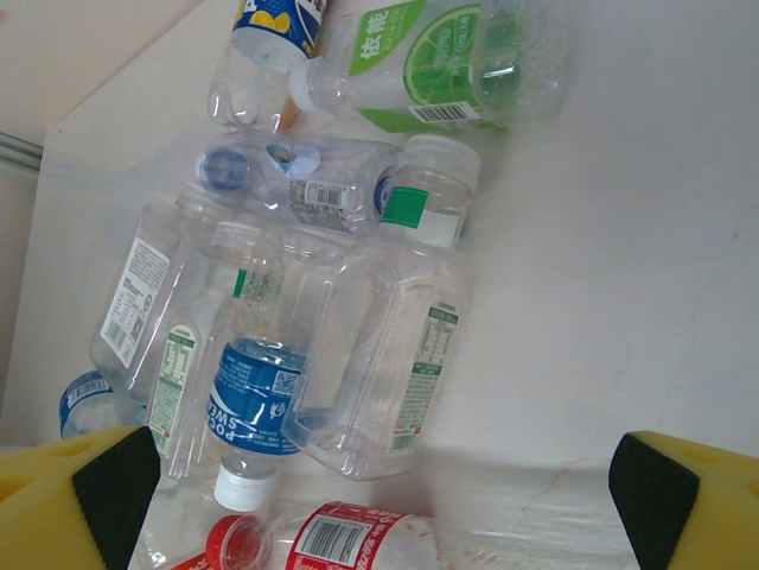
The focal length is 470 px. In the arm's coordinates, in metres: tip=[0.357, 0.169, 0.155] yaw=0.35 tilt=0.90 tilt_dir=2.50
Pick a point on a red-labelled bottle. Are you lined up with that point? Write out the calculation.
Red-labelled bottle: at (344, 540)
Going straight down, the gripper lands at: (563, 426)
Gap right in the image ~ -0.083 m
Gap up in the image ~ -0.049 m
Image right, in the arm's axes = (cos(yaw), sin(yaw)) = (cos(0.35), sin(0.35)) = (0.939, 0.343)
Image up, in the arm's axes = (-sin(yaw), cos(yaw)) = (-0.343, 0.939)
Move = gap right * image right + gap up * image up = -0.083 * (0.939, 0.343) + (-0.049) * (-0.343, 0.939) = (-0.061, -0.074) m
New position = tip + move = (0.357, 0.169) + (-0.061, -0.074) = (0.296, 0.095) m
Distance to move = sqrt((-0.061)**2 + (-0.074)**2) = 0.096 m
Lined up (within 0.02 m)? 0.096 >= 0.02, so no
